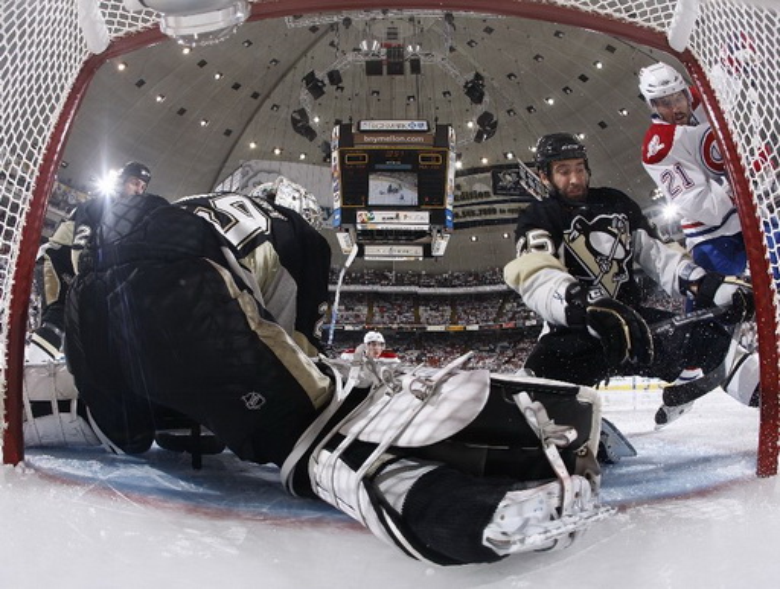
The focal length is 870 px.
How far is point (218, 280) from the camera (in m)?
2.055
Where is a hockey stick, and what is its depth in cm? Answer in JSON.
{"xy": [686, 320], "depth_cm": 316.6}
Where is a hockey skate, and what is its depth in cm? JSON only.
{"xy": [547, 499], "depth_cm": 161.3}
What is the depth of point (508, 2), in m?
2.345
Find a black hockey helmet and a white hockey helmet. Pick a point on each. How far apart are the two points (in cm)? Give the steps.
Black hockey helmet: at (558, 149), depth ~ 318.4 cm
White hockey helmet: at (291, 200), depth ~ 323.4 cm
Offset in the image plane ~ 100.2 cm
Depth offset = 323.4 - 318.4 = 5.0 cm
Straight-line distance = sqrt(offset in the image plane**2 + depth offset**2) = sqrt(100.2**2 + 5.0**2) = 100.3 cm
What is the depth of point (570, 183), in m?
3.210
